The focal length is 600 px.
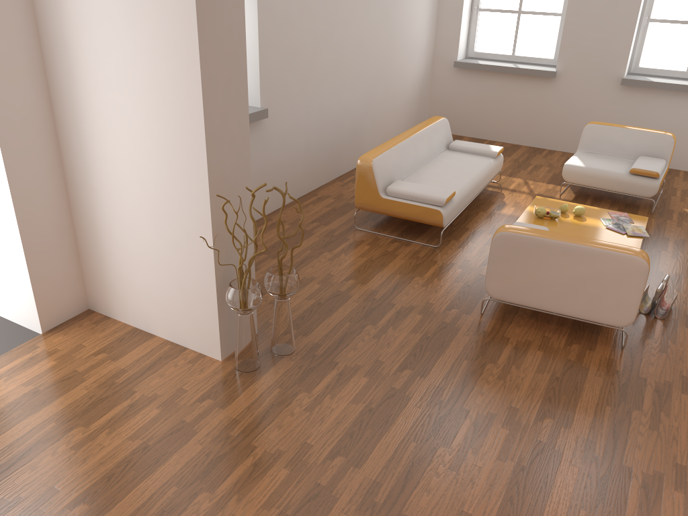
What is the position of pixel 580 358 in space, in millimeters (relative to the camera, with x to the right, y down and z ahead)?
(1435, 610, 3621)

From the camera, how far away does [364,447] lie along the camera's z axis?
290 cm

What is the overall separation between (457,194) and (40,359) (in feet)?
11.3

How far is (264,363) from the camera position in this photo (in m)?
3.47

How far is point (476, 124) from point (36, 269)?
6290 mm

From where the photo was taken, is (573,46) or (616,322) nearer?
(616,322)

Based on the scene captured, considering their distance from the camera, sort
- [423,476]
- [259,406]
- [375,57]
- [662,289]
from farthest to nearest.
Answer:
[375,57]
[662,289]
[259,406]
[423,476]

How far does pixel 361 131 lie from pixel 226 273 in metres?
3.93

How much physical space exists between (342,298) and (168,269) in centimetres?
128

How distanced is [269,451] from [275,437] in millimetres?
102

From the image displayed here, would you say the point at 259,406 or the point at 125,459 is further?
the point at 259,406

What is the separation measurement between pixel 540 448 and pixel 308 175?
3823mm

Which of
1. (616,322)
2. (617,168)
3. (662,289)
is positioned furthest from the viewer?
(617,168)

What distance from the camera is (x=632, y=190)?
5.84 metres

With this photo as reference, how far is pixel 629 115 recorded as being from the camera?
7309 mm

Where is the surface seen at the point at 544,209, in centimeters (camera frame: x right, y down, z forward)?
(176, -42, 522)

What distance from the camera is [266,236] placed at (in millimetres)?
5095

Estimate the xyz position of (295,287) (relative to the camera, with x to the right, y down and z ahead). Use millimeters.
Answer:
(-270, 164, 3352)

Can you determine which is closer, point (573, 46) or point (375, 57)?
point (375, 57)

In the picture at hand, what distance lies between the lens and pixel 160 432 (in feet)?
9.65

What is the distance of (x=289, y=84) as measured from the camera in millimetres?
5374

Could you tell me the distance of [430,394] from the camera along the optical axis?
3.27 m

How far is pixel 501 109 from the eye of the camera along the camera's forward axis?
803cm
